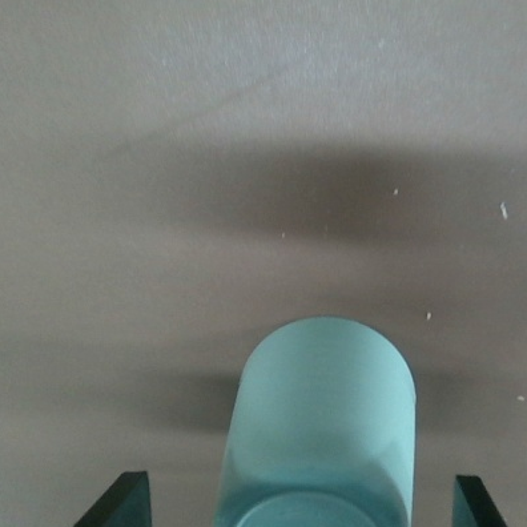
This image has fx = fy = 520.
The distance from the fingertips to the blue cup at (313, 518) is 3.1cm.
